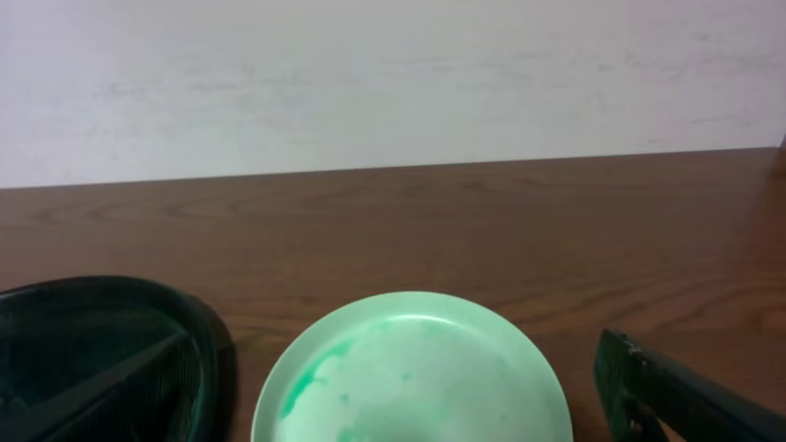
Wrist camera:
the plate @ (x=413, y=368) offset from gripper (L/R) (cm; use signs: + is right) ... 1.6
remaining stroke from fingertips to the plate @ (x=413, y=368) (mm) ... 140
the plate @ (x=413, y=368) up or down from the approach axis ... down
